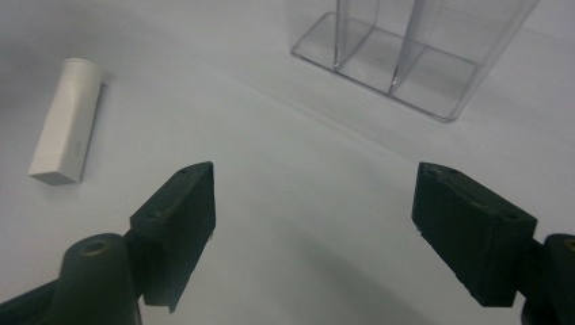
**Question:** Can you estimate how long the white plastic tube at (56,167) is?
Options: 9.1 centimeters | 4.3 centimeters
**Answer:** 9.1 centimeters

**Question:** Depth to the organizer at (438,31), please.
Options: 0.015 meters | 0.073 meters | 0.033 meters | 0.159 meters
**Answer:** 0.159 meters

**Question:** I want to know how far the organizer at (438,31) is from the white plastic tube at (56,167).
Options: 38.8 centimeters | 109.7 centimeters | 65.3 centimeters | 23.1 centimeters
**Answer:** 23.1 centimeters

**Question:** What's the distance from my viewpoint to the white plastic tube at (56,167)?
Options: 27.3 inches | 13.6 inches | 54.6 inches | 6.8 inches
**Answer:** 6.8 inches

